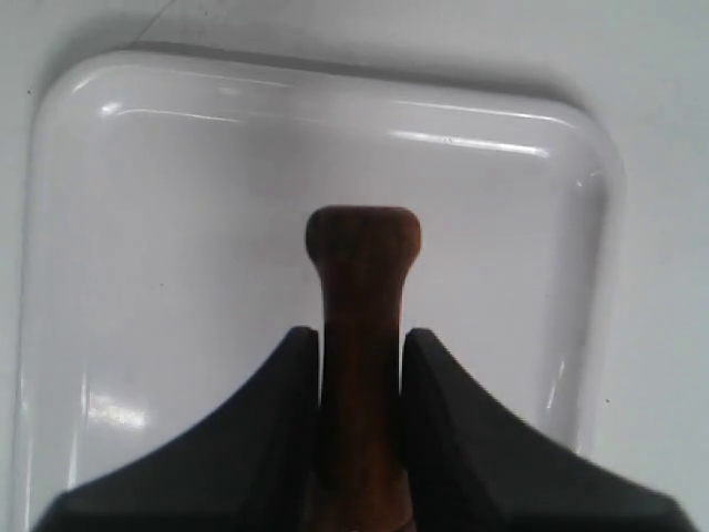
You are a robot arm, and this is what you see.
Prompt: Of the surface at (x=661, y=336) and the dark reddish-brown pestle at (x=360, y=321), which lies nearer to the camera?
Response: the dark reddish-brown pestle at (x=360, y=321)

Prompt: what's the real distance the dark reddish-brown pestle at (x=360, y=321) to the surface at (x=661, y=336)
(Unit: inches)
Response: roughly 6.0 inches

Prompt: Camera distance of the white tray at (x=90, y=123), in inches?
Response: roughly 7.4 inches

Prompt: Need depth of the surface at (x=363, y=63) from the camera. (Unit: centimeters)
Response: roughly 19.1 centimeters

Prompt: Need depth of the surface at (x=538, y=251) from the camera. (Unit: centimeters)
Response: roughly 20.0 centimeters

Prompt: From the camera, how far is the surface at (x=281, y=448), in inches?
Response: roughly 2.8 inches

